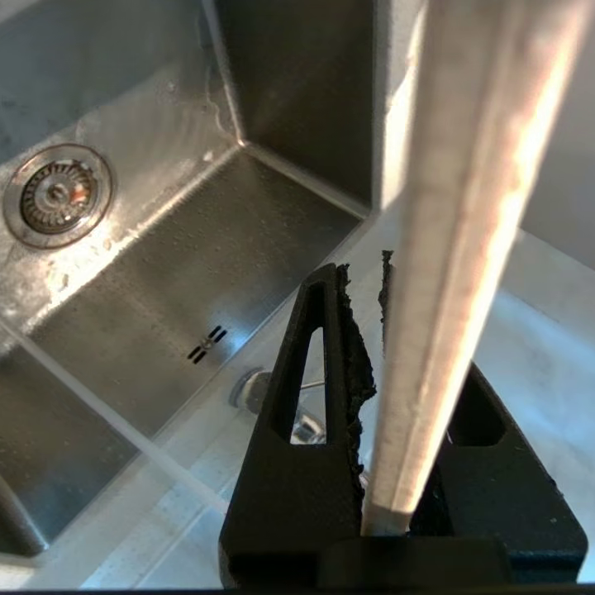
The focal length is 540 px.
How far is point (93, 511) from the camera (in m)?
0.501
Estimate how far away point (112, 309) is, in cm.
60.0
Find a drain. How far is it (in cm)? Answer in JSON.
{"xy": [57, 192], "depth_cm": 53.2}
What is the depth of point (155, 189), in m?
0.628
